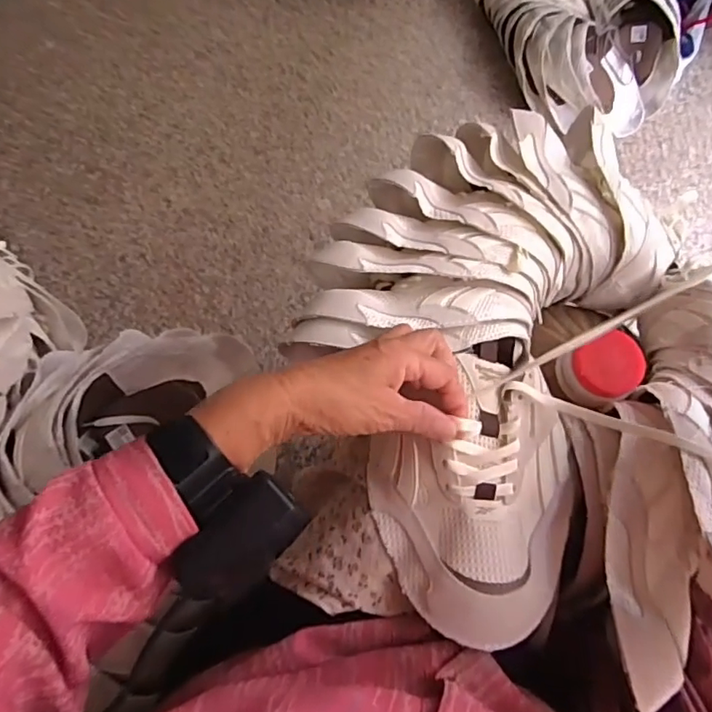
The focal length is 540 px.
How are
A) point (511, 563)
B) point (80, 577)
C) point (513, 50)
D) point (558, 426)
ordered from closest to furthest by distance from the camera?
point (80, 577) < point (511, 563) < point (558, 426) < point (513, 50)

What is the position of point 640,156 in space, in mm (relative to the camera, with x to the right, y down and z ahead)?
(542, -382, 957)

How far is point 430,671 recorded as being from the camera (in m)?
0.368

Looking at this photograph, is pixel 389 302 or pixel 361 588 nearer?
pixel 361 588

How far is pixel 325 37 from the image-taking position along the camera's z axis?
106.4 centimetres

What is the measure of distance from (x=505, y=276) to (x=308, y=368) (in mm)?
216

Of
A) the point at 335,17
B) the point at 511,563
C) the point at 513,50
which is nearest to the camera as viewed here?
the point at 511,563

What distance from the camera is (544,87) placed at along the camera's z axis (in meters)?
0.908

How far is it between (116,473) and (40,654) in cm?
8.4

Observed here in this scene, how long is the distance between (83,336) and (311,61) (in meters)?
0.686

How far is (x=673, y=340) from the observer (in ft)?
1.554

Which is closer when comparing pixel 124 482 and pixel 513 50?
pixel 124 482

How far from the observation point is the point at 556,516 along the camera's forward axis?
1.355 feet

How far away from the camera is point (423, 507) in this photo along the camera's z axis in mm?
400

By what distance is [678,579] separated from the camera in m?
0.384

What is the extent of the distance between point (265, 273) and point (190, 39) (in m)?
0.559

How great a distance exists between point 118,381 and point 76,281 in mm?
365

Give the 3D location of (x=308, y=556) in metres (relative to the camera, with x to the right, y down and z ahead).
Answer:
(-0.034, 0.146, 0.425)

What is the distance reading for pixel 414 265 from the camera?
45.0cm

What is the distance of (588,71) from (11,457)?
3.346 ft

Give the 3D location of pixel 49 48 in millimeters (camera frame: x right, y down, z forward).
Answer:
(-621, -632, 1071)

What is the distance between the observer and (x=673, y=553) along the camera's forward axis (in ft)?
1.277

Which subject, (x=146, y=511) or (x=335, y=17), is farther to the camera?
(x=335, y=17)
